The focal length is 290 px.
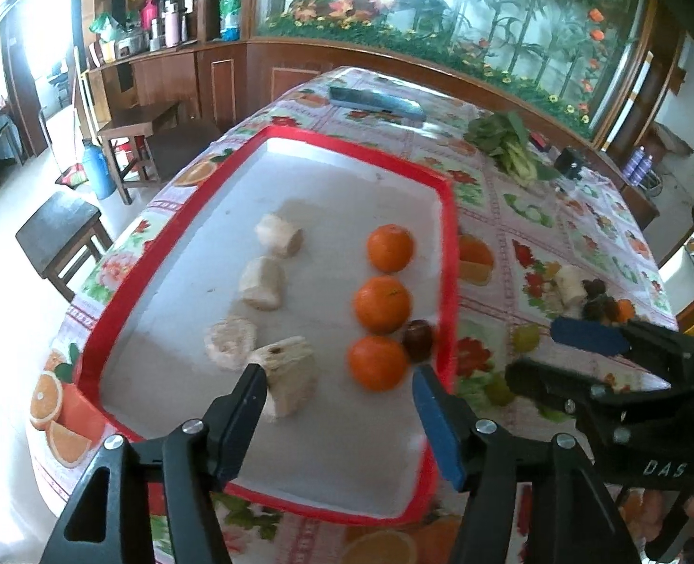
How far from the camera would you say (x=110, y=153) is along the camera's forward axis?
36.79 inches

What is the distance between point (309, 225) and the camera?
0.228 meters

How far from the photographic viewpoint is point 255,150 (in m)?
0.259

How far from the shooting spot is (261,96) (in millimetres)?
1145

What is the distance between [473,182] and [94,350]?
0.406 meters

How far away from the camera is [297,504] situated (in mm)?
101

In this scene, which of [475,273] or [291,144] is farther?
[291,144]

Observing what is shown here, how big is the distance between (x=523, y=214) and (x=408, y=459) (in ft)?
1.034

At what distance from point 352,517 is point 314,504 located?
2.7 centimetres

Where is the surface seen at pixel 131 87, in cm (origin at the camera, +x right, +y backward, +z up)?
(-133.1, -112.9, 124.4)

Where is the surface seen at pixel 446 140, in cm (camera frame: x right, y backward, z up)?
(15.3, -39.0, 21.7)

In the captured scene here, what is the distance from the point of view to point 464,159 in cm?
36.4

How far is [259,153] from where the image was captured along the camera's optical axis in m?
0.267

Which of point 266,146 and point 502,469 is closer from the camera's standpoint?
point 502,469

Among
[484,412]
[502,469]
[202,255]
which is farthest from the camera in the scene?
[202,255]

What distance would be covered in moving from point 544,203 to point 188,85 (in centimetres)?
141.9

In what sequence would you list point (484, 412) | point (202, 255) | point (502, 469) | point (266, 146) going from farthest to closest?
point (266, 146)
point (202, 255)
point (484, 412)
point (502, 469)

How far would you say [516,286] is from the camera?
23.9cm

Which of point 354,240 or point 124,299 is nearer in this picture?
point 124,299

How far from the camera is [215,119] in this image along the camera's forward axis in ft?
3.838

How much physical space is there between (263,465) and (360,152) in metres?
0.274

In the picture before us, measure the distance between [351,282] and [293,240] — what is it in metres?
0.049

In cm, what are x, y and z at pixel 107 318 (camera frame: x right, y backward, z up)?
(-14.1, -12.8, -2.0)
